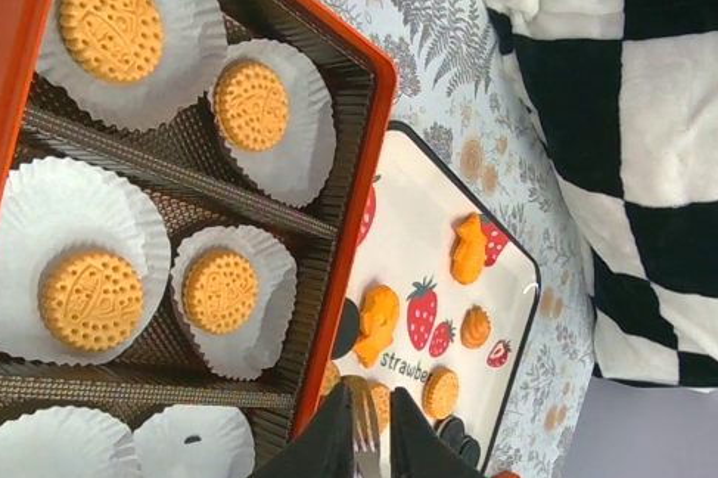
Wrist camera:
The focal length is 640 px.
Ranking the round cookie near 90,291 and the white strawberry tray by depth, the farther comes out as the white strawberry tray.
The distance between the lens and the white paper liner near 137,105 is 0.30 metres.
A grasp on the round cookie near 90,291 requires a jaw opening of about 0.05 metres.
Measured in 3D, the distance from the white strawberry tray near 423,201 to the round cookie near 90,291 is 0.30 metres.
